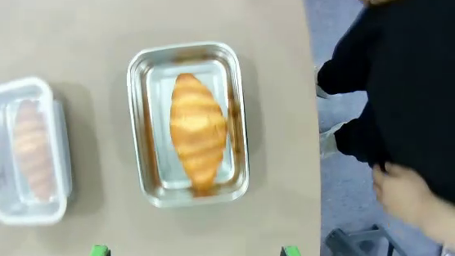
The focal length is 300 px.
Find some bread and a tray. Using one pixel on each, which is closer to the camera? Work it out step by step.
Bread: pixel (197, 123), depth ≈ 33.4 cm
Tray: pixel (154, 69), depth ≈ 36.8 cm
Compare the depths: 33.4 < 36.8
Closer to the camera: bread
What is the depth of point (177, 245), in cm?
41.7
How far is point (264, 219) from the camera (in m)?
0.404
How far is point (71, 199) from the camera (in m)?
0.411
